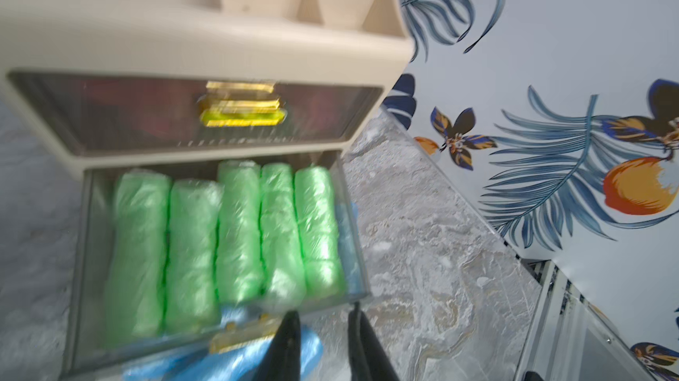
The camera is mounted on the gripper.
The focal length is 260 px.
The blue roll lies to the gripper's left.
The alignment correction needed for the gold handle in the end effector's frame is 0.051 metres to the left and 0.051 metres up.
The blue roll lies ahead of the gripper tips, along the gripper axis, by 0.068 metres.
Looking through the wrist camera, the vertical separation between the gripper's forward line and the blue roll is 0.160 metres down.
